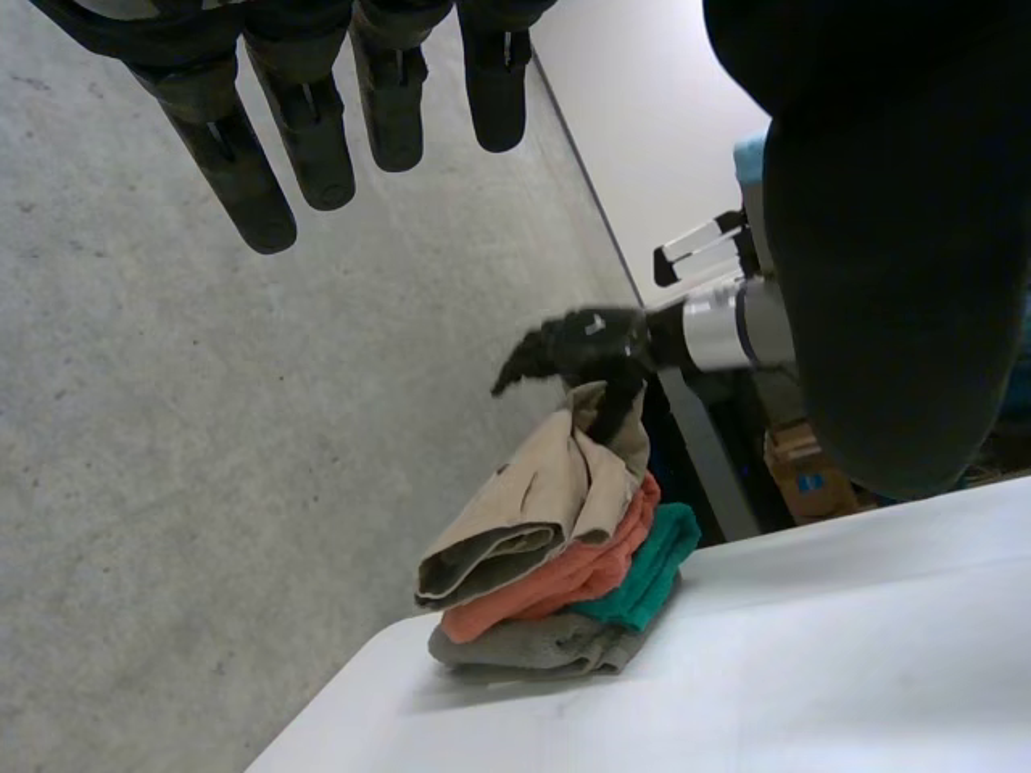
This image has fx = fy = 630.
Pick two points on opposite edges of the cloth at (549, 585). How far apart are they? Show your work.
True size: about 21.4 cm
Edge pixels: (467, 642), (652, 516)
Size in pixels = sqrt((652 - 467)^2 + (642 - 516)^2) = 224 px
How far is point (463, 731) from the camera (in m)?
0.558
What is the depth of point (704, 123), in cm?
231.8
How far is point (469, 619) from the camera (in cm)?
58.2
